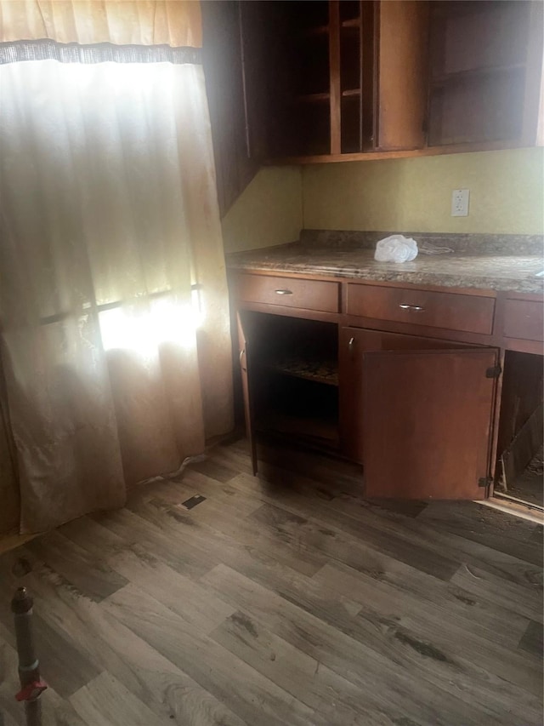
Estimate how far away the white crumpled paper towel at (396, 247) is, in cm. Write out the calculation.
Opposite edges: (375, 247), (418, 250)
Actual size: about 18.4 cm
Size in pixels = sqrt((418 - 375)^2 + (250 - 247)^2) = 43 px
Focal length: about 560 px
Distance = focal length * actual size / size in pixels = 560 * 18.4 / 43 = 239.6 cm
